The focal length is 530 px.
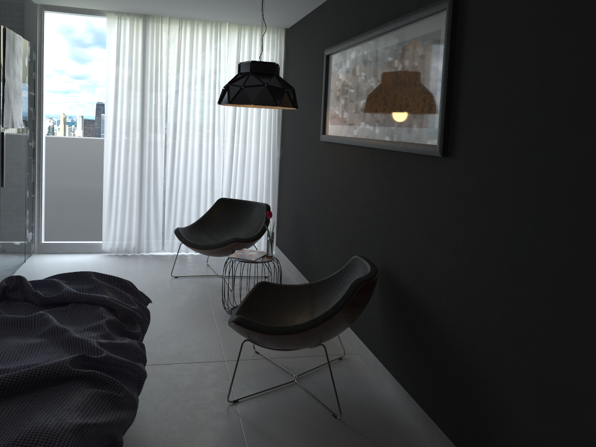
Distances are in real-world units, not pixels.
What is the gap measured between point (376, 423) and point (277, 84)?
224cm

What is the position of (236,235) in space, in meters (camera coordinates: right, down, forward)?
(-0.59, 0.11, 5.14)

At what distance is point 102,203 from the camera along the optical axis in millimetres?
5609

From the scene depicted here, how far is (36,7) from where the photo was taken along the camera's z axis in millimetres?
5022

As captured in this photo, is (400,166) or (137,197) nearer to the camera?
(400,166)

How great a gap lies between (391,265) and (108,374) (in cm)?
161

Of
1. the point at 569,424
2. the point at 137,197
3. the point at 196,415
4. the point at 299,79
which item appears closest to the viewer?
the point at 569,424

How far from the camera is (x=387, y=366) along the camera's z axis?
10.1 feet

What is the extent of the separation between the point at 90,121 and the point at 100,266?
4.95ft

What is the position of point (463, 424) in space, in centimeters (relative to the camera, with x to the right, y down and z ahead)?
(70, 84, 233)

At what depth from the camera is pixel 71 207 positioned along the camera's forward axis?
18.2 feet

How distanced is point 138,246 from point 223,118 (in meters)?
1.62

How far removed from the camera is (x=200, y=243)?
497 centimetres

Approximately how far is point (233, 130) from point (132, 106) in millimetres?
1067

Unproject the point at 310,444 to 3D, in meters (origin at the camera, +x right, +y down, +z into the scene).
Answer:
(0.06, 1.00, 2.52)

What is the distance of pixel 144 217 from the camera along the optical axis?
565 cm

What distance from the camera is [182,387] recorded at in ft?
9.73

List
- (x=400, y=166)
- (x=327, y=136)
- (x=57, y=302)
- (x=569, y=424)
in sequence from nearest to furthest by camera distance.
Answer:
(x=569, y=424) → (x=57, y=302) → (x=400, y=166) → (x=327, y=136)

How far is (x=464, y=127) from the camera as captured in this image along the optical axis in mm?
2279

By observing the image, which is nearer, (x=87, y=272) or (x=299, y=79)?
(x=87, y=272)

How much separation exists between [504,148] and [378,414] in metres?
1.53

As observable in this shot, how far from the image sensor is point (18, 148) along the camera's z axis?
470 cm

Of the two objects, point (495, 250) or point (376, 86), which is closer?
point (495, 250)
